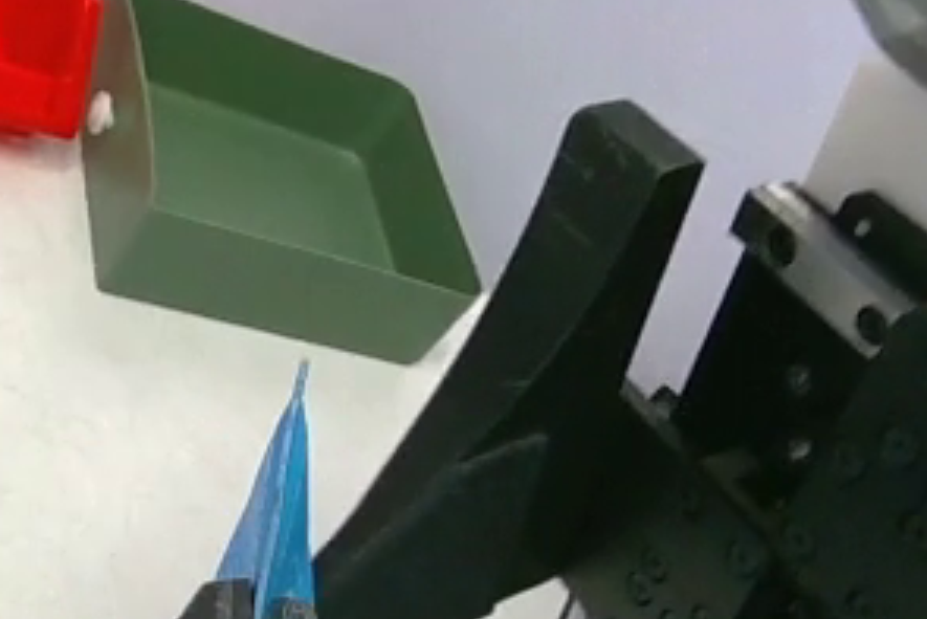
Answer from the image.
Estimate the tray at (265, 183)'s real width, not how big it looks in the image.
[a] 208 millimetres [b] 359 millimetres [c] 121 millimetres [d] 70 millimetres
a

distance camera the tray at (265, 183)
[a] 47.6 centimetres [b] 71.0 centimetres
b

